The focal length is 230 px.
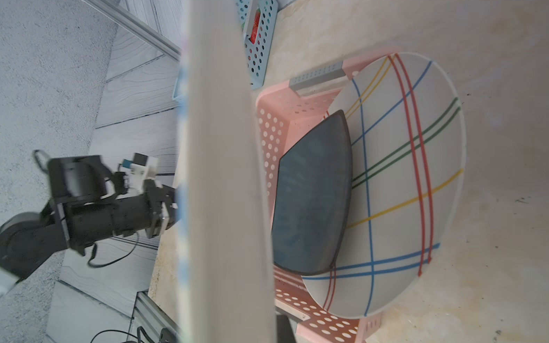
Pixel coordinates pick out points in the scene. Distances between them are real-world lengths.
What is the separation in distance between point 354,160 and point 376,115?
4.9 centimetres

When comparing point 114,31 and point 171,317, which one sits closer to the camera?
point 171,317

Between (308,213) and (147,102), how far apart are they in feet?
2.04

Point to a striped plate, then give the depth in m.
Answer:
[403,184], 0.203 m

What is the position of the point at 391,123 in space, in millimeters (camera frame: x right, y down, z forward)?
(105, -40, 230)

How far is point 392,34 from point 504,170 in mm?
214

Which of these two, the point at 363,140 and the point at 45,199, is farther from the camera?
the point at 45,199

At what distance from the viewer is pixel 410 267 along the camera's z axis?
0.18 metres

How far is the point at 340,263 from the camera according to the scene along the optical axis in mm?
252

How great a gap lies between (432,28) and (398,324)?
330 millimetres

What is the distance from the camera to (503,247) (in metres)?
0.23

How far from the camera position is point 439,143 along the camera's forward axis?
177 millimetres

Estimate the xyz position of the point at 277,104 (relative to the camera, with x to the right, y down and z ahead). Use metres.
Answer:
(0.003, -0.099, 0.388)

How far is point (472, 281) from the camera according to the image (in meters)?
0.23

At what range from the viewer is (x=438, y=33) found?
31.5cm

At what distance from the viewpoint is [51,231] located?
279 millimetres

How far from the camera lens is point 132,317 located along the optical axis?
0.62 m

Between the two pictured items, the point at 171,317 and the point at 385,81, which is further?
the point at 171,317
